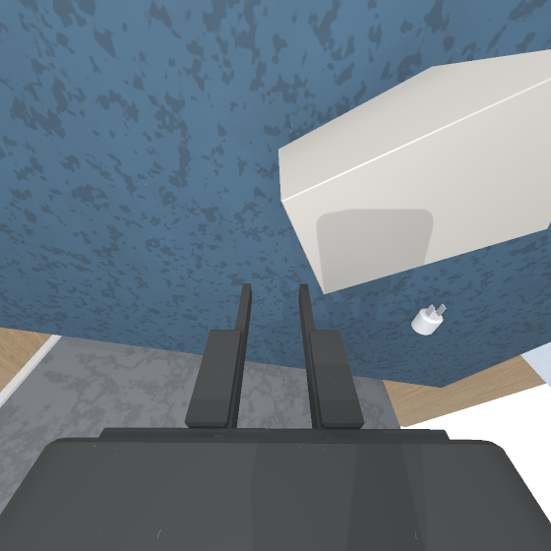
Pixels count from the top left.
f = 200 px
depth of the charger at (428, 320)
That's 0.247 metres.
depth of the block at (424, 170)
That's 0.069 metres.
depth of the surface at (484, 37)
That's 0.107 metres.
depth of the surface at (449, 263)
That's 0.211 metres.
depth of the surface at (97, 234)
That's 0.187 metres.
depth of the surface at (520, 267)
That's 0.215 metres.
